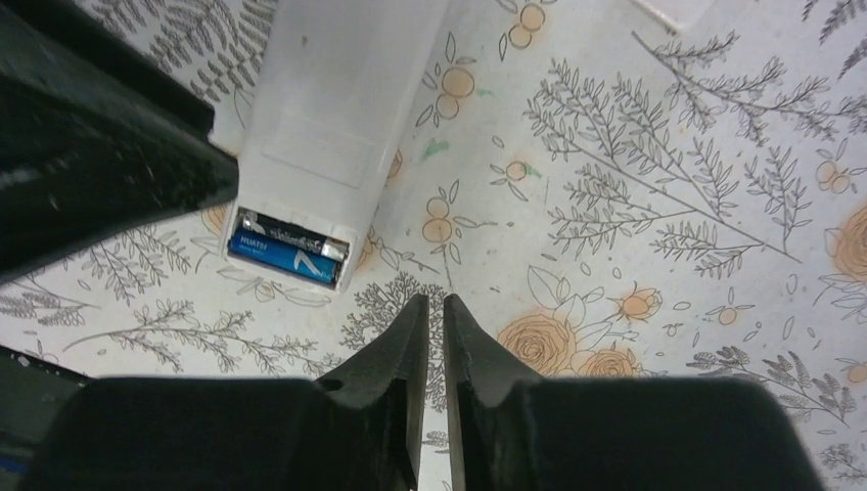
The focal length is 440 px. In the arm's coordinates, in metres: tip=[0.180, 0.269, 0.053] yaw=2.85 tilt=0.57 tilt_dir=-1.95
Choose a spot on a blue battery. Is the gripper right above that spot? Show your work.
Blue battery: at (269, 251)
Going straight down, the gripper lands at: (430, 257)
Offset right in the picture ≈ -0.066 m
Offset up in the picture ≈ 0.010 m
Picture right, in the arm's axes = (cos(yaw), sin(yaw)) = (cos(2.85), sin(2.85)) = (-0.958, 0.287)
Picture up, in the arm's axes = (-sin(yaw), cos(yaw)) = (-0.287, -0.958)
Move = offset right · picture right + offset up · picture up = -0.066 · (-0.958, 0.287) + 0.010 · (-0.287, -0.958) = (0.060, -0.029) m
Goal = tip + move = (0.180, 0.269) + (0.060, -0.029) = (0.240, 0.240) m
Distance to move = √(0.060² + (-0.029)²) = 0.067 m
Lined up (within 0.02 m)? 0.067 ≥ 0.02, so no
